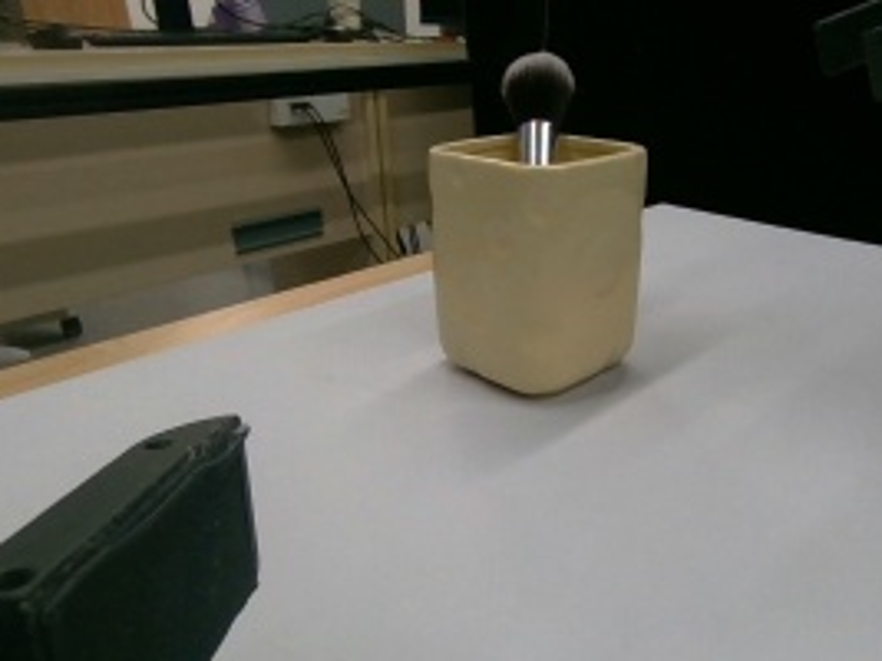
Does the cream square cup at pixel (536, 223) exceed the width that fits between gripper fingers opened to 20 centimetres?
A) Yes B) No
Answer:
B
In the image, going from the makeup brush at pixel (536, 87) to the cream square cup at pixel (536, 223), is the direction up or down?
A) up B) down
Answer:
B
